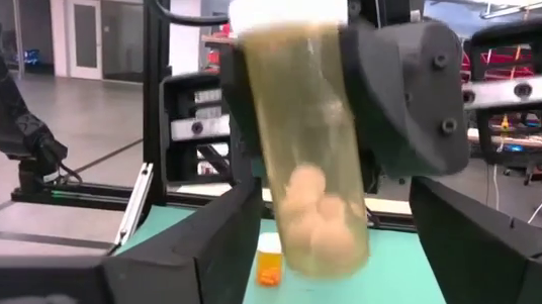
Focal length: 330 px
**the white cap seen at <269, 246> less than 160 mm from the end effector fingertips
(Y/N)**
N.

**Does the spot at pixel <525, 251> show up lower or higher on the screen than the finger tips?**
Lower.

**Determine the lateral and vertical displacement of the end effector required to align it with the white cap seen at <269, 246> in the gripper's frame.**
Left by 62 mm, then down by 270 mm.

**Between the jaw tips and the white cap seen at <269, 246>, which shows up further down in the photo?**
The white cap seen at <269, 246>.

